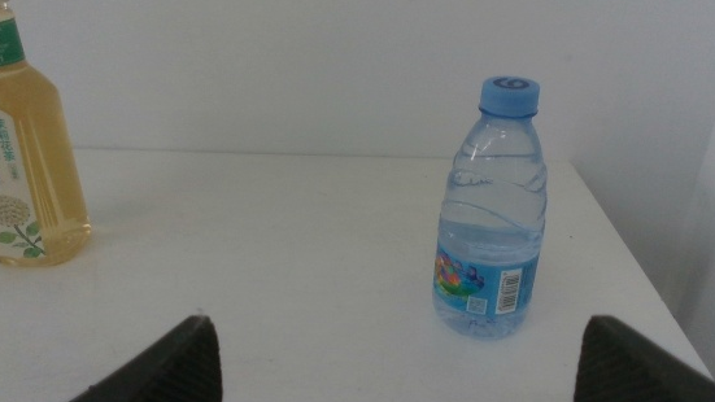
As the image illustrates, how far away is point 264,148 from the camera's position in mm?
646

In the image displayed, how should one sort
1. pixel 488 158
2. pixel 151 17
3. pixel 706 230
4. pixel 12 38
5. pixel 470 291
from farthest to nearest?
pixel 706 230
pixel 151 17
pixel 12 38
pixel 470 291
pixel 488 158

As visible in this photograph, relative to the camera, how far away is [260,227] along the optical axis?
0.503 m

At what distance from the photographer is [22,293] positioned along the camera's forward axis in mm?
414

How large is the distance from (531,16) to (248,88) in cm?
29.3

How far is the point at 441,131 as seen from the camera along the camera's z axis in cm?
63.4

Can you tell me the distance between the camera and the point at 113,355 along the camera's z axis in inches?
14.11

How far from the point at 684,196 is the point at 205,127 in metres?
0.540

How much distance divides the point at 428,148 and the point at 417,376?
340mm

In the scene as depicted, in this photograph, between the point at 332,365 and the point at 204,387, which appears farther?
the point at 332,365

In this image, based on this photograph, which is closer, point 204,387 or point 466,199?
point 204,387

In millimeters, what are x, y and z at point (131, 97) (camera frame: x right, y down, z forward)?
(-238, -109, 622)

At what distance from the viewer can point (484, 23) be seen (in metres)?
0.579

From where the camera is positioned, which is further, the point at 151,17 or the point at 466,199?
the point at 151,17

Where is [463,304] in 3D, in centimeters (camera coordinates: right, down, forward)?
(6.6, 6.4, 36.0)

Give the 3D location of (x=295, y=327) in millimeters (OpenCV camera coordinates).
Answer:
(-41, 83, 385)

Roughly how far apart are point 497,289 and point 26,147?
328mm

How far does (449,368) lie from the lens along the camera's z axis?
35.5 cm

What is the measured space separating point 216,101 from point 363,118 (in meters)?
0.157

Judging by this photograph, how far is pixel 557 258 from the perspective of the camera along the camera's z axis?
1.539 ft

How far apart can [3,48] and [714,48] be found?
0.620 meters

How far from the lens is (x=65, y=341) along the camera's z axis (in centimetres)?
36.9

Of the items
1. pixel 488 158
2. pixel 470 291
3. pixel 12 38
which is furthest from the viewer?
pixel 12 38
